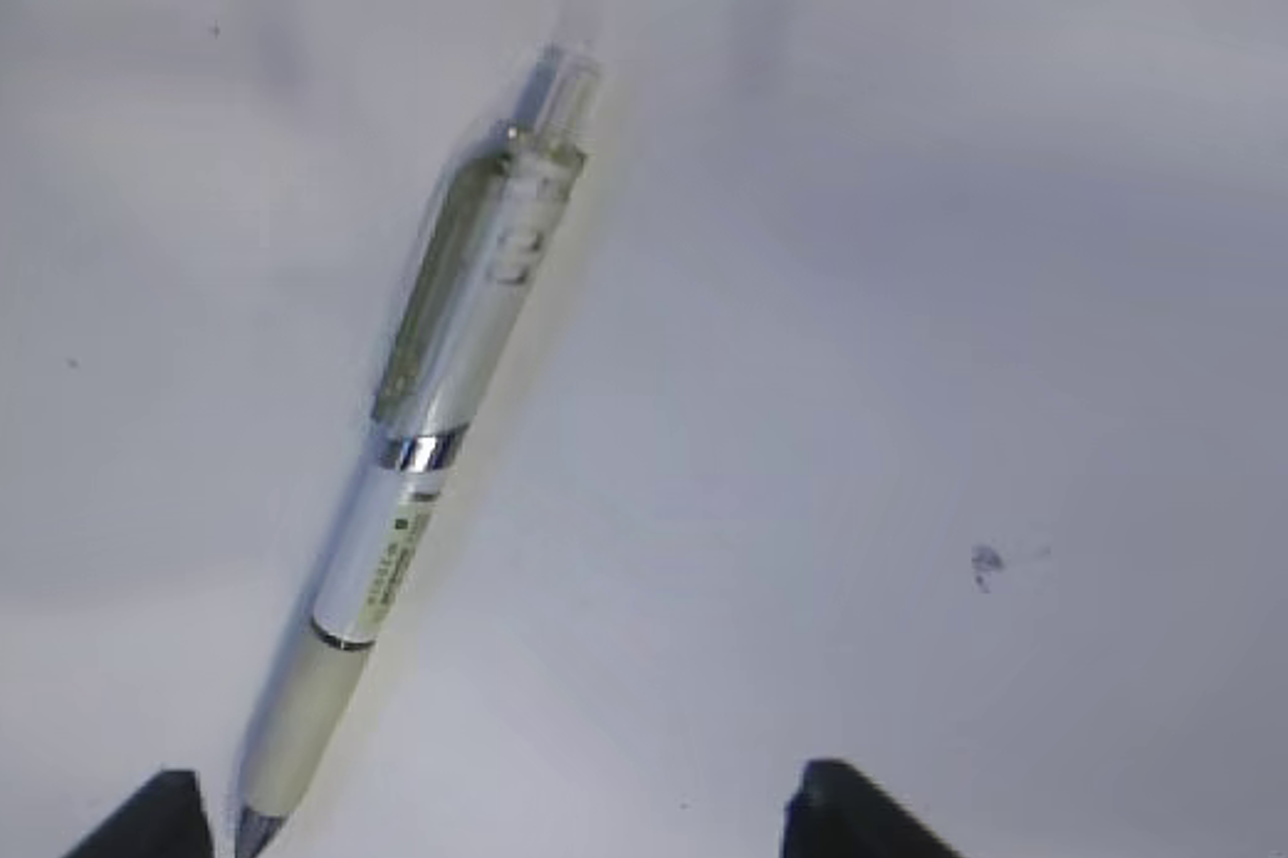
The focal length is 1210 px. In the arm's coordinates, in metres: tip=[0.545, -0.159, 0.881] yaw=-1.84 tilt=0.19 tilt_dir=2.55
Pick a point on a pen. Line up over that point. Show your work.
Pen: pixel (500, 199)
Spot straight below the gripper: (512, 411)
Error right in the image ≈ -0.002 m
Error up in the image ≈ 0.035 m
Image right, in the arm's axes = (cos(yaw), sin(yaw)) = (cos(-1.84), sin(-1.84)) = (-0.266, -0.964)
Image up, in the arm's axes = (-sin(yaw), cos(yaw)) = (0.964, -0.266)
Move = error right · image right + error up · image up = -0.002 · (-0.266, -0.964) + 0.035 · (0.964, -0.266) = (0.034, -0.007) m
New position = tip + move = (0.545, -0.159) + (0.034, -0.007) = (0.579, -0.166) m
Length of the move = √(0.034² + (-0.007)²) = 0.035 m
Already lined up (within 0.02 m)? 0.035 ≥ 0.02, so no
